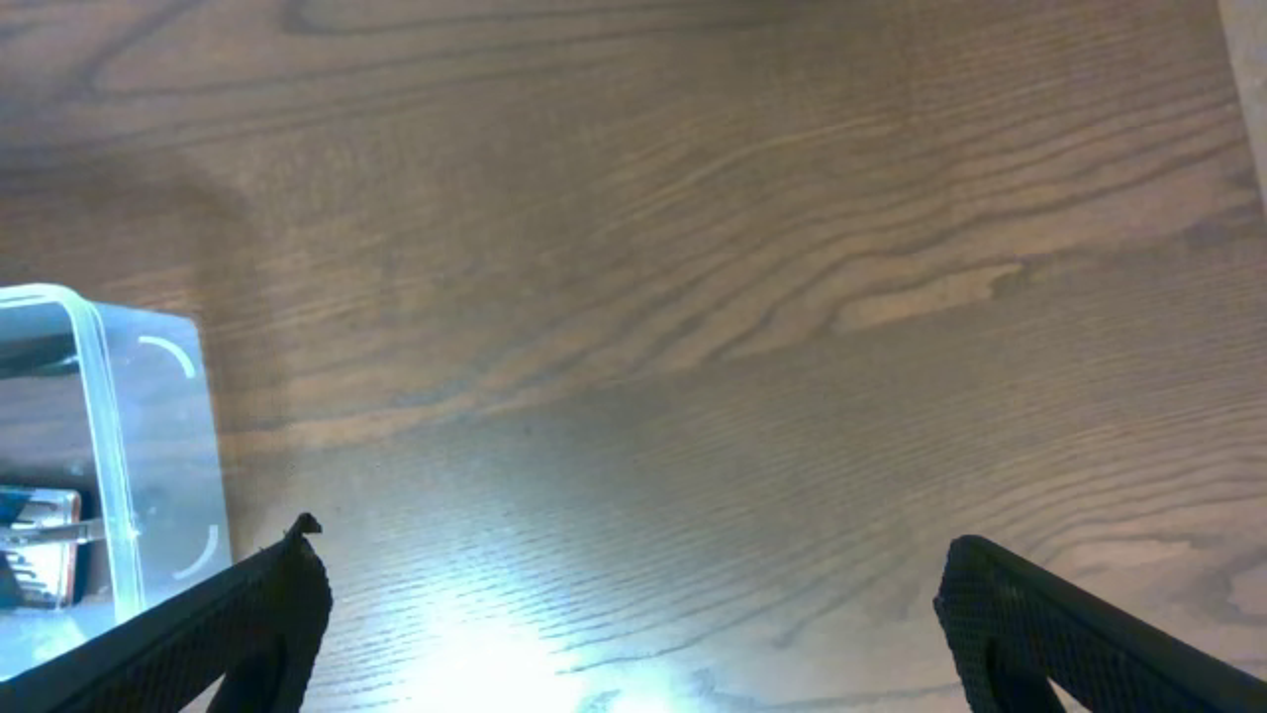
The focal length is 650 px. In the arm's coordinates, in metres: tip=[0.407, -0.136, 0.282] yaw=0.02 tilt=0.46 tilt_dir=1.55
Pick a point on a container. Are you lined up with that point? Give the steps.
Container: pixel (107, 424)
Going straight down, the gripper lands at: (618, 427)
Error right in the picture ≈ -0.232 m
Error up in the picture ≈ 0.006 m
Picture right, in the arm's axes = (cos(yaw), sin(yaw)) = (cos(0.02), sin(0.02)) = (1.000, 0.020)
Picture up, in the arm's axes = (-sin(yaw), cos(yaw)) = (-0.020, 1.000)
Move = error right · picture right + error up · picture up = -0.232 · (1.000, 0.020) + 0.006 · (-0.020, 1.000) = (-0.232, 0.001) m
New position = tip + move = (0.407, -0.136) + (-0.232, 0.001) = (0.175, -0.135) m
Length of the move = √((-0.232)² + 0.001²) = 0.232 m
Lined up (within 0.02 m)? 0.232 ≥ 0.02, so no
